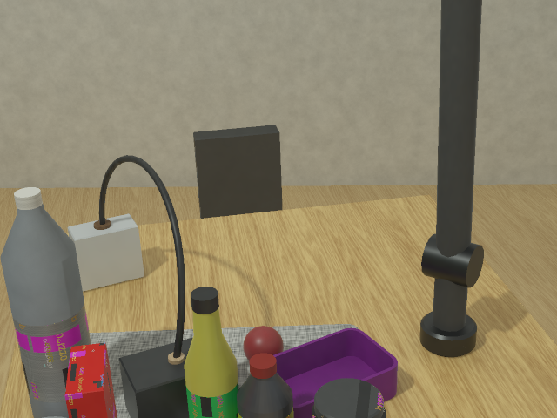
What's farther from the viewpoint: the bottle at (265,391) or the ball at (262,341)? the ball
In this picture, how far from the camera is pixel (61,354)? about 38.7 inches
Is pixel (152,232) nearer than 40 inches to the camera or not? no
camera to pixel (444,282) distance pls about 43.5 inches
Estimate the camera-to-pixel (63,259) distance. about 37.2 inches
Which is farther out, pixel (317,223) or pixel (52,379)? pixel (317,223)
